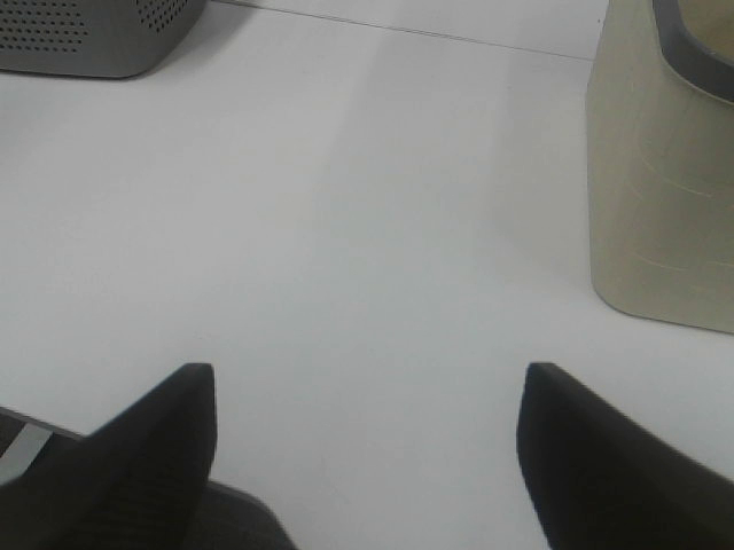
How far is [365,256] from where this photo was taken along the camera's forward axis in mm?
455

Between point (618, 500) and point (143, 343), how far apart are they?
37.3 centimetres

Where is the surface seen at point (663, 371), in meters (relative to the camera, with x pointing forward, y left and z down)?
(0.392, -0.200, 0.079)

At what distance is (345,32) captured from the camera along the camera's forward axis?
676 mm

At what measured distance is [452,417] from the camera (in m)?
0.37

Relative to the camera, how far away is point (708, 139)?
11.61 inches

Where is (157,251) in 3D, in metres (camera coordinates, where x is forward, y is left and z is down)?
(0.454, 0.165, -0.003)

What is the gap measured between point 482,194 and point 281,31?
0.34 metres

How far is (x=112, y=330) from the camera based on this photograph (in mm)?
407

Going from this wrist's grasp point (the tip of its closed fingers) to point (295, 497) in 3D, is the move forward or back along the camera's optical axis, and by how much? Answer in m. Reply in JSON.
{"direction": "forward", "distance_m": 0.214}

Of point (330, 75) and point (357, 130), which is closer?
point (357, 130)

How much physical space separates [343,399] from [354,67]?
0.39 metres

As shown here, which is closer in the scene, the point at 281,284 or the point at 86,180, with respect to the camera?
the point at 281,284

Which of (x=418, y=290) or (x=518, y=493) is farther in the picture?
(x=418, y=290)

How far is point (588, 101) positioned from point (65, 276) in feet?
1.63

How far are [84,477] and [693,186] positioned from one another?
0.33m

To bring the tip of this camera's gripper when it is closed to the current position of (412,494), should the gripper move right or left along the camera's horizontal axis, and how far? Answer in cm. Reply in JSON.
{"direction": "right", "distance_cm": 2.6}

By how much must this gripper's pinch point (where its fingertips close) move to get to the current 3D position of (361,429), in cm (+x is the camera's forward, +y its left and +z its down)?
(24.1, 0.4, 7.8)

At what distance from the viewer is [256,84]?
1.987ft

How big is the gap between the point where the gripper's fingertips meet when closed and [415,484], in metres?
0.25

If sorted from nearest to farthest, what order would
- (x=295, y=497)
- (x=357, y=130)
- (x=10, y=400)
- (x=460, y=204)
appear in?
(x=295, y=497) < (x=10, y=400) < (x=460, y=204) < (x=357, y=130)

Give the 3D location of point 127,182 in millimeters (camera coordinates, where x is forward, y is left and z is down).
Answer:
(504, 209, -63)

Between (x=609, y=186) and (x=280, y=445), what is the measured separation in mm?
288

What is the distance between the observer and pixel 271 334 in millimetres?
406

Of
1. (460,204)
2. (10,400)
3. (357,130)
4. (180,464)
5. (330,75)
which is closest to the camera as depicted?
(180,464)

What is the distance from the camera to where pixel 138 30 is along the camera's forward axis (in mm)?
573

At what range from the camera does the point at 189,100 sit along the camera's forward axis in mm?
584
